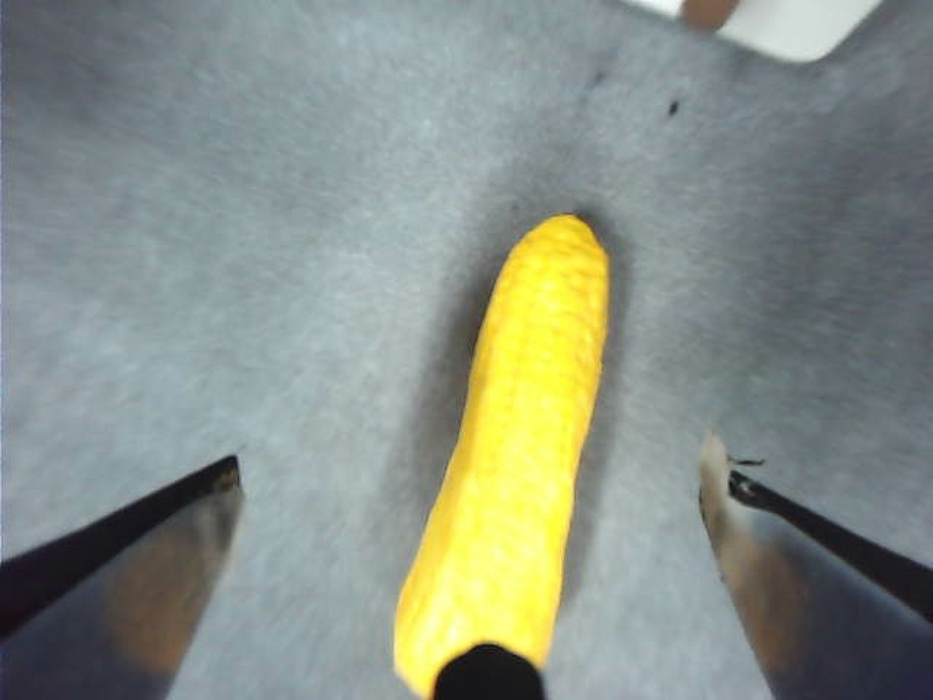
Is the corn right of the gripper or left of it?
right
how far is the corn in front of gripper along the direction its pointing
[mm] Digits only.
28
